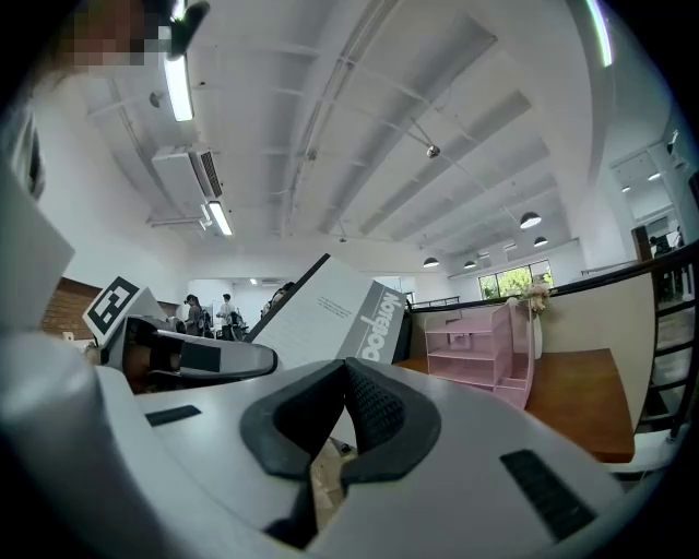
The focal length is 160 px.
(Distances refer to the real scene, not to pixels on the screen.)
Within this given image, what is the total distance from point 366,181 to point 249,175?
7.559 ft

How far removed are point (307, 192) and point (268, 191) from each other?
857 mm

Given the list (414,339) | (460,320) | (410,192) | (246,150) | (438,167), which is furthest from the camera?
(410,192)

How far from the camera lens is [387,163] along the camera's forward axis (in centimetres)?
284.2

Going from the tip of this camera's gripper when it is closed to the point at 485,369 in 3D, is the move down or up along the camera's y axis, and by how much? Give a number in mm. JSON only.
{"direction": "down", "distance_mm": 221}

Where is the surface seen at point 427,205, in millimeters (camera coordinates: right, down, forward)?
(2342, -2052, 4292)

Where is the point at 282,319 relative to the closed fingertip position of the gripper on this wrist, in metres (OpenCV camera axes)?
(-0.064, -0.005, 0.066)

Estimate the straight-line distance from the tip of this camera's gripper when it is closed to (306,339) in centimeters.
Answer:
7.2

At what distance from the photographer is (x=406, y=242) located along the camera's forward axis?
6.18 metres

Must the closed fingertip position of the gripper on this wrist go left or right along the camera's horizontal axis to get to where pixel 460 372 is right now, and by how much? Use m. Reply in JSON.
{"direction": "right", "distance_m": 0.375}

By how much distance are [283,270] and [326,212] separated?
2.18 meters

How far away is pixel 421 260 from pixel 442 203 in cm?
252.6

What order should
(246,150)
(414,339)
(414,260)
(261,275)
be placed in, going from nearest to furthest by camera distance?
(414,339), (246,150), (261,275), (414,260)

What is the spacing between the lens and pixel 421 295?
5.93 m

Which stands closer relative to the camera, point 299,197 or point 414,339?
point 414,339

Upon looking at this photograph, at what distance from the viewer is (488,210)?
3.96 m

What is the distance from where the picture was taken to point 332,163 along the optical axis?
9.046 feet

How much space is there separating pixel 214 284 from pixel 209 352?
6112 millimetres

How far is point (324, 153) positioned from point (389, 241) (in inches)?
162.40

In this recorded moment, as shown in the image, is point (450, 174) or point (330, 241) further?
point (330, 241)

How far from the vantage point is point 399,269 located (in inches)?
232.59

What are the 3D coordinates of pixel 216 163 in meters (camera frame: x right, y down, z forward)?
(-2.201, -1.919, 2.021)

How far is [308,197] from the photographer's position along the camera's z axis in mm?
3567

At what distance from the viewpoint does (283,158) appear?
239.4 cm

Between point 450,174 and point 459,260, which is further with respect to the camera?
point 459,260

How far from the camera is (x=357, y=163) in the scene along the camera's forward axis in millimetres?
2800

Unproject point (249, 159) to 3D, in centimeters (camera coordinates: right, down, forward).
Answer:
(-165.7, -198.7, 222.0)
